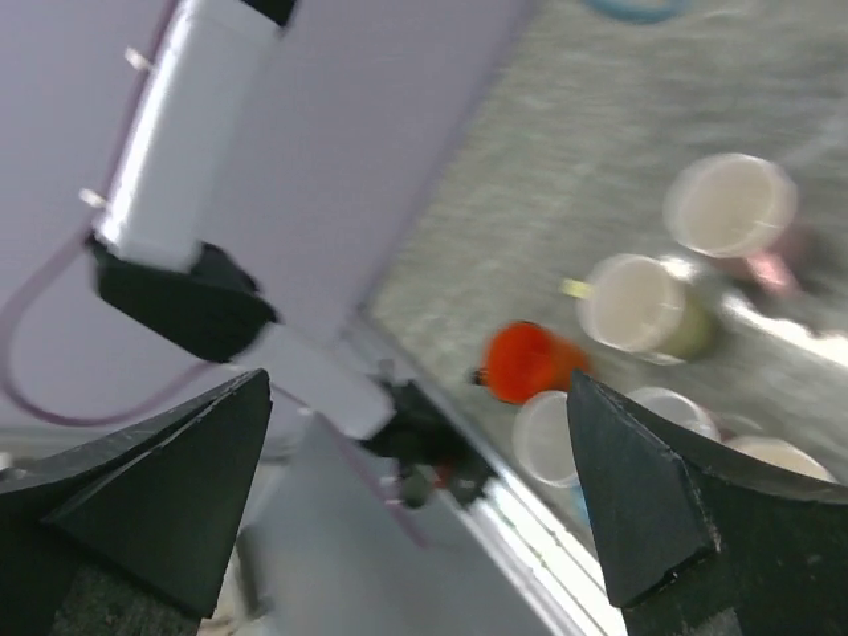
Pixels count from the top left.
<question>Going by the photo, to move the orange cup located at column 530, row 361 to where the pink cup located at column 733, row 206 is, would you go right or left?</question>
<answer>right</answer>
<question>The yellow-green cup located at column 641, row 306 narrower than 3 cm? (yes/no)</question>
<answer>no</answer>
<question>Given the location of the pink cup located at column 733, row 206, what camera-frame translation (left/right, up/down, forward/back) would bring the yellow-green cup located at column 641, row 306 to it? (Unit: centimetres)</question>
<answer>right: 7.5 cm, then up: 8.8 cm, then back: 1.6 cm</answer>
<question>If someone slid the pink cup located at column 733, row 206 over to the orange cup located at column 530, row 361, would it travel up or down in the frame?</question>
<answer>down</answer>
